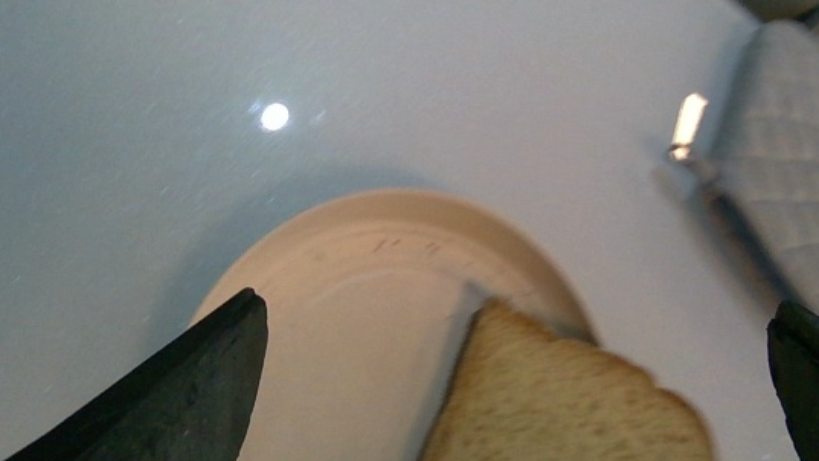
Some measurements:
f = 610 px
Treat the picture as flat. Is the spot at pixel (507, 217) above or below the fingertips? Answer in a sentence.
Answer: In the picture, the spot at pixel (507, 217) is above the fingertips.
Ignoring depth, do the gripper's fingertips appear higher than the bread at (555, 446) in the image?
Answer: Yes.
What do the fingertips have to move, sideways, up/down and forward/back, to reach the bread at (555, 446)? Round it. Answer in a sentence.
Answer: Your fingertips get to the bread at (555, 446) if you move the hand 4 centimeters to the right, 18 centimeters down and 11 centimeters forward.
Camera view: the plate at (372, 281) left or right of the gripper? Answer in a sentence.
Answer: To reach the plate at (372, 281), the hand has to go left.
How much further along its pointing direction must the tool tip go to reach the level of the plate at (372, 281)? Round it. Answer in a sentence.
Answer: To be level with the plate at (372, 281), the gripper must still advance 16 centimeters.
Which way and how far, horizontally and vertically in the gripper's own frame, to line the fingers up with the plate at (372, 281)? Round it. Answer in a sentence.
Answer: To center the plate at (372, 281) on the tool axis, the gripper moves 5 centimeters to the left and 13 centimeters down.
